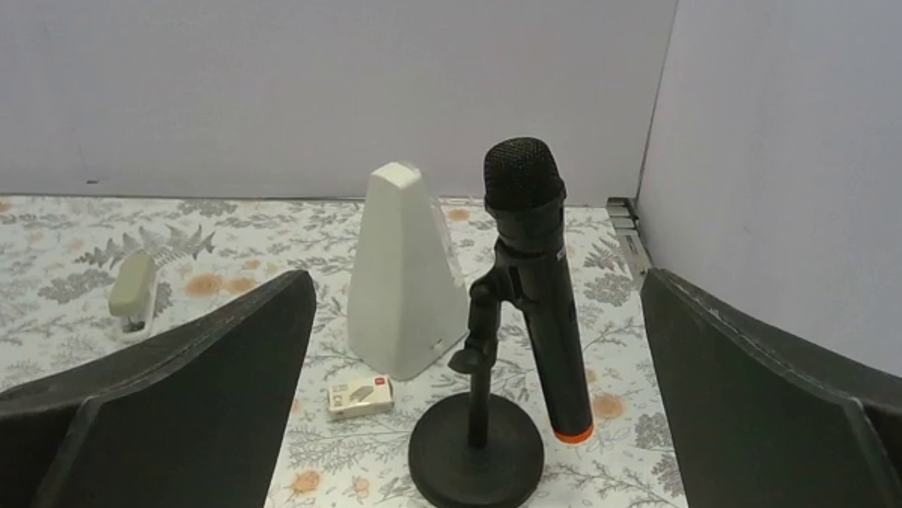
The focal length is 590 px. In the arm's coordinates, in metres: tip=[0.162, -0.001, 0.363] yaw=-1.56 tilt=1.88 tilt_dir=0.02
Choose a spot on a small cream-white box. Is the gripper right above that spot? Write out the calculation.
Small cream-white box: at (366, 395)
Where the gripper would land: below the image
Error right in the image ≈ -0.090 m
Error up in the image ≈ 0.243 m
Image right, in the arm's axes = (cos(yaw), sin(yaw)) = (cos(-1.56), sin(-1.56)) = (0.011, -1.000)
Image up, in the arm's axes = (-sin(yaw), cos(yaw)) = (1.000, 0.011)
Move = error right × image right + error up × image up = -0.090 × (0.011, -1.000) + 0.243 × (1.000, 0.011) = (0.242, 0.093) m
Target = tip + move = (0.162, -0.001) + (0.242, 0.093) = (0.404, 0.092) m
Length of the move = √(0.242² + 0.093²) = 0.259 m
Lined up (within 0.02 m)? 0.259 ≥ 0.02, so no
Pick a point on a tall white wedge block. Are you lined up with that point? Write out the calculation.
Tall white wedge block: at (407, 296)
Where the gripper would land: below the image
Error right in the image ≈ -0.058 m
Error up in the image ≈ 0.298 m
Image right, in the arm's axes = (cos(yaw), sin(yaw)) = (cos(-1.56), sin(-1.56)) = (0.011, -1.000)
Image up, in the arm's axes = (-sin(yaw), cos(yaw)) = (1.000, 0.011)
Move = error right × image right + error up × image up = -0.058 × (0.011, -1.000) + 0.298 × (1.000, 0.011) = (0.297, 0.061) m
Target = tip + move = (0.162, -0.001) + (0.297, 0.061) = (0.459, 0.060) m
Length of the move = √(0.297² + 0.061²) = 0.303 m
Lined up (within 0.02 m)? 0.303 ≥ 0.02, so no
